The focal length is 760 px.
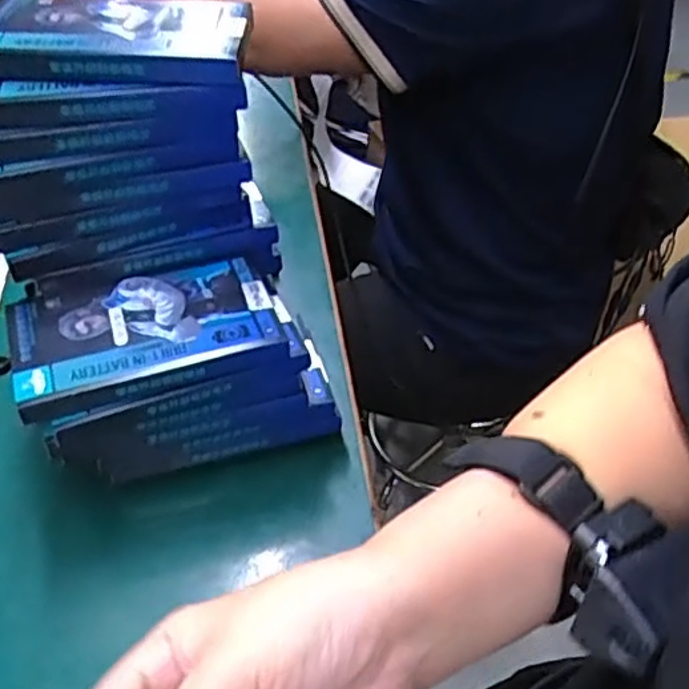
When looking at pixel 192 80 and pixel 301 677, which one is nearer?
pixel 301 677

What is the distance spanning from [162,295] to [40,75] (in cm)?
15.0

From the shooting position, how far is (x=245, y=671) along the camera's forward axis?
9.07 inches

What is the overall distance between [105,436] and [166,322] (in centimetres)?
8.4

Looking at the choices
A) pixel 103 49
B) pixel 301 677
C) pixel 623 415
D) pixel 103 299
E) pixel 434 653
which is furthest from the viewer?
pixel 103 299

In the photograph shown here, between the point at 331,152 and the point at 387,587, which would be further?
the point at 331,152

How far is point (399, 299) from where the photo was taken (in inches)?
38.43

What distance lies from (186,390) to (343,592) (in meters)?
0.255

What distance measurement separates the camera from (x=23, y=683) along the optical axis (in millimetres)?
450

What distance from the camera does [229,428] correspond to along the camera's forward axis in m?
0.528

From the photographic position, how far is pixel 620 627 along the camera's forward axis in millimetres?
249

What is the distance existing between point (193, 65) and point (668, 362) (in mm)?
320

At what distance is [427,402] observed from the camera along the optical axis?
3.334ft

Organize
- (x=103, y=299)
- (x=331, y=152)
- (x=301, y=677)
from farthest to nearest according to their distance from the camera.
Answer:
(x=331, y=152)
(x=103, y=299)
(x=301, y=677)

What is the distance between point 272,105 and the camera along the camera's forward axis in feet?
3.036

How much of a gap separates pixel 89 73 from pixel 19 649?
0.353m

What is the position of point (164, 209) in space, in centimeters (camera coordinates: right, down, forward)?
(-12.1, -9.1, 51.7)

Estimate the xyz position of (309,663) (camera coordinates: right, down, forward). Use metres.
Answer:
(-0.011, 0.100, 0.236)

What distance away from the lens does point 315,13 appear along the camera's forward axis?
72.3 centimetres

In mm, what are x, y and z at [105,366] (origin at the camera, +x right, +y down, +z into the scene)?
(-146, 14, 465)

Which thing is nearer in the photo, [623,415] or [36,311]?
[623,415]

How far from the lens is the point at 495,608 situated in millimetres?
271

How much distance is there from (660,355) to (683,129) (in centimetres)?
139.4
